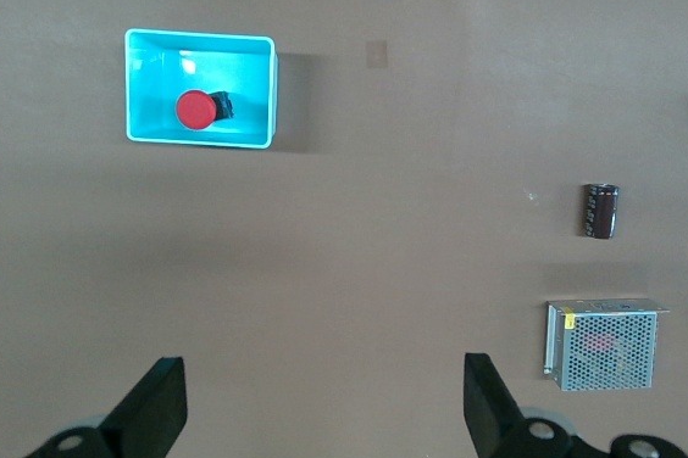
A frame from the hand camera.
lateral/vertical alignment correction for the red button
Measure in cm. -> Left by 14.9 centimetres; up by 11.3 centimetres.
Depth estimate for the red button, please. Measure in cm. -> 46.2 centimetres.
